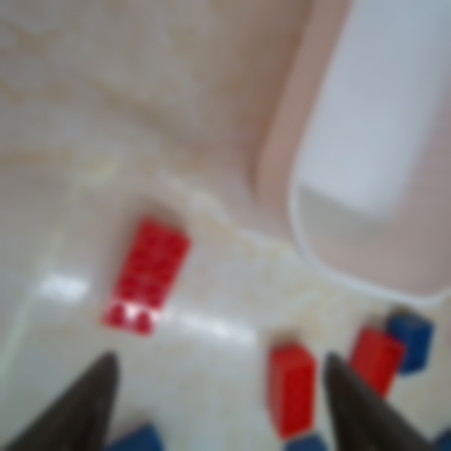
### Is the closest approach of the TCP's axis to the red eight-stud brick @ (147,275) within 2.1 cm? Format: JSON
{"estimate": false}

